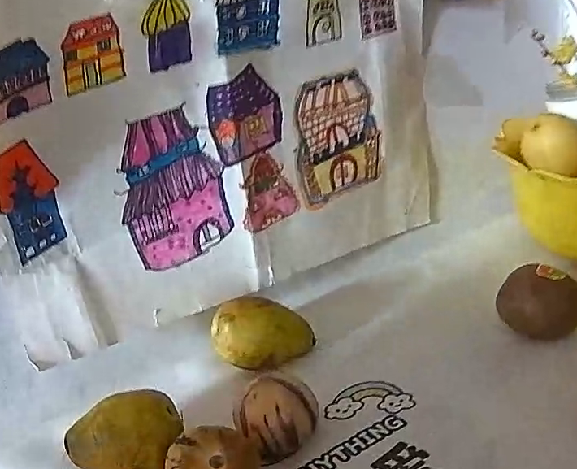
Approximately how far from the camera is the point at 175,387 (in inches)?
16.79

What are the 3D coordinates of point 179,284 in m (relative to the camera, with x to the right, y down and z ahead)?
(-0.080, 0.035, 0.442)

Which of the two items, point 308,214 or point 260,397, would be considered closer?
point 260,397

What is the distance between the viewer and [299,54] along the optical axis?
1.487ft

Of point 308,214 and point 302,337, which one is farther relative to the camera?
point 308,214

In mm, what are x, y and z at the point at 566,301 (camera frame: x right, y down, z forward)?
(192, 41, 390)

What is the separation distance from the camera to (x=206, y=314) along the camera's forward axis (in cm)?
46.2

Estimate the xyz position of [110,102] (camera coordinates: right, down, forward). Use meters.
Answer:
(-0.117, -0.091, 0.388)

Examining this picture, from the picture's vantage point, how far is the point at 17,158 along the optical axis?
14.45 inches

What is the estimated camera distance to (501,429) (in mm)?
334

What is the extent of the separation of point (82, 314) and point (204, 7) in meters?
0.23

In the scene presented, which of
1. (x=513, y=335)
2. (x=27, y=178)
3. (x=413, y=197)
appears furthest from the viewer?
(x=413, y=197)

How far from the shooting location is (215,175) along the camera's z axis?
439 mm

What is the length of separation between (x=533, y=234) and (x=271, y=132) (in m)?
0.26

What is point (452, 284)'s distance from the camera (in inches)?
19.84

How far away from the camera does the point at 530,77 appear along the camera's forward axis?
1.909 feet

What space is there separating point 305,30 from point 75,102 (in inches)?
7.06

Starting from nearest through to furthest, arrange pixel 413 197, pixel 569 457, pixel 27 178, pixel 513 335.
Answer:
pixel 569 457
pixel 27 178
pixel 513 335
pixel 413 197

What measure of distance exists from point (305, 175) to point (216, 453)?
24.2 centimetres

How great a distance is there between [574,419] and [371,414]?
12.9 cm

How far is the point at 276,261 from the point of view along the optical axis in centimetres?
47.9

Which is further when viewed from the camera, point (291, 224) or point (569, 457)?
point (291, 224)

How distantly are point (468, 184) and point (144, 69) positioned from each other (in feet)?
1.10
